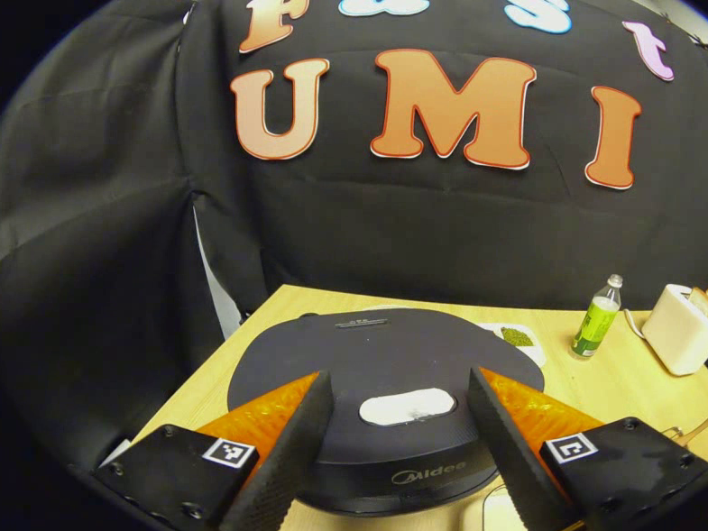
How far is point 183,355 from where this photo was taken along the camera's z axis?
0.897 meters

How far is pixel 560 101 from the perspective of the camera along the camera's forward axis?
423 mm

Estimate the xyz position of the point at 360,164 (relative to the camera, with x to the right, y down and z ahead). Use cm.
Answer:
(1.0, -27.6, 65.7)

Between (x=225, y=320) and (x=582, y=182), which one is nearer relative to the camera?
(x=582, y=182)

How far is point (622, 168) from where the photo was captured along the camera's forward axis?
1.417ft

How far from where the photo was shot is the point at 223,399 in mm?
426

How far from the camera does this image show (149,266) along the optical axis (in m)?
0.722

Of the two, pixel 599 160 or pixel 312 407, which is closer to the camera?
pixel 312 407

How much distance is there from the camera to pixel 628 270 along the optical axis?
1.743 ft

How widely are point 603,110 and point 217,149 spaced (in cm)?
112.1

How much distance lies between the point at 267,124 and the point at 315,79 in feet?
0.647

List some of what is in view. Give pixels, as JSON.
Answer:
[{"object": "black rice cooker", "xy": [391, 352]}]

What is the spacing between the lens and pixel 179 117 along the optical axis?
28.35 inches

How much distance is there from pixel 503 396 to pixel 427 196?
601 mm

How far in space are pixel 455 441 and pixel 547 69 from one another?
76.9 centimetres

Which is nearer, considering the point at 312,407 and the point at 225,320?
the point at 312,407

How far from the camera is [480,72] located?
454mm

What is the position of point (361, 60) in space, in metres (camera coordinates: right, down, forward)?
(-0.004, -0.546, 0.519)
